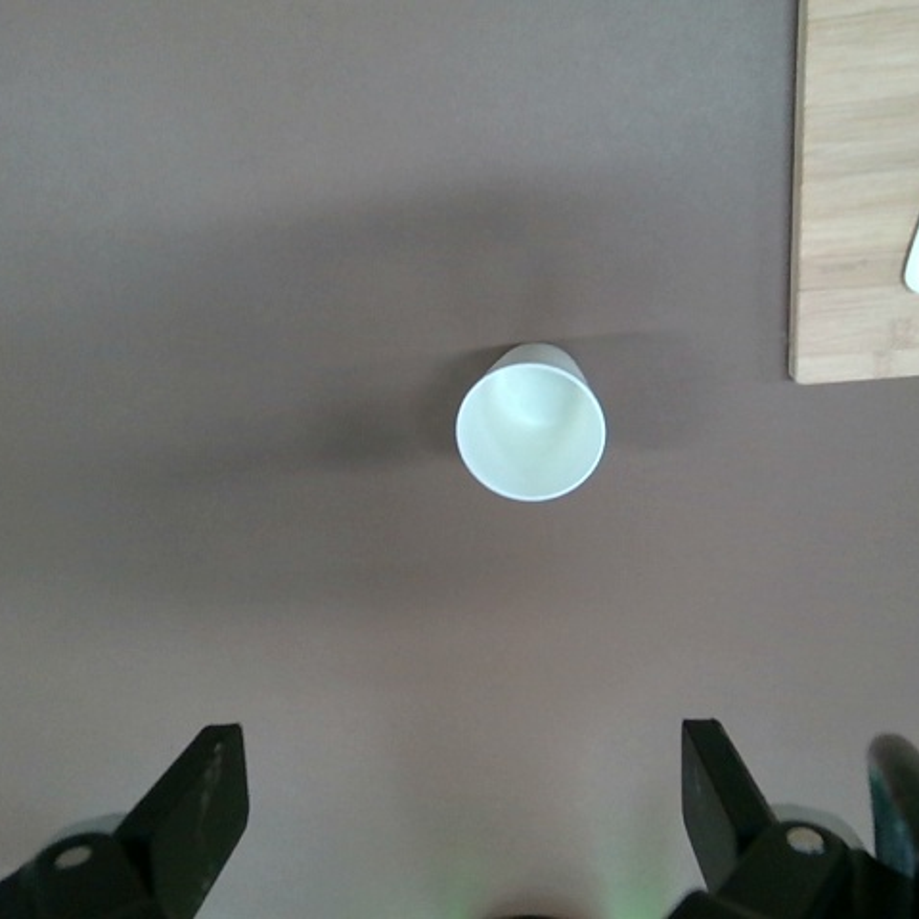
Operator: With x increasing rightward, is the step dx from the wooden cutting board @ 875,100 to the image centre positive?
Robot: no
Operator: A crop window starts centred on the image; to move it farther from the wooden cutting board @ 875,100, should it slide right or left?
Robot: left
